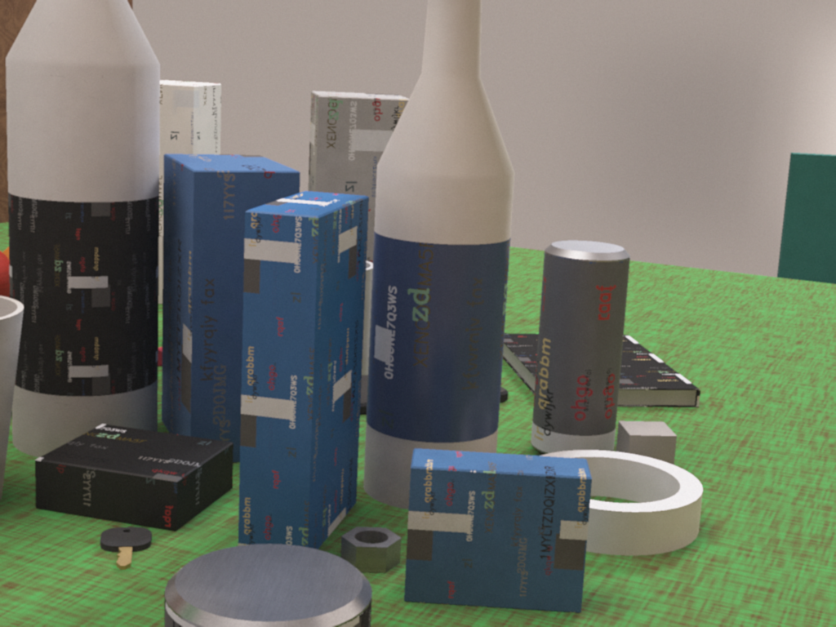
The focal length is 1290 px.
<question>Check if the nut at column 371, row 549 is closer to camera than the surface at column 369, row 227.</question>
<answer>yep</answer>
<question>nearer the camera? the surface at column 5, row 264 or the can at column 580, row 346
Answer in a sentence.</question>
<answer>In this photo, of the surface at column 5, row 264 and the can at column 580, row 346, the one closer to the camera is the can at column 580, row 346.</answer>
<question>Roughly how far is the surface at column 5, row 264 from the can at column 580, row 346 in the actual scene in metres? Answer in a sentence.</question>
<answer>The straight-line distance between the surface at column 5, row 264 and the can at column 580, row 346 is 0.551 m.</answer>
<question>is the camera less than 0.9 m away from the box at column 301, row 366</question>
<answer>yep</answer>
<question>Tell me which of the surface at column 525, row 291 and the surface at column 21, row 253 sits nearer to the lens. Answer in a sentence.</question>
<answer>Between the surface at column 525, row 291 and the surface at column 21, row 253, the one that comes first in depth is the surface at column 21, row 253.</answer>
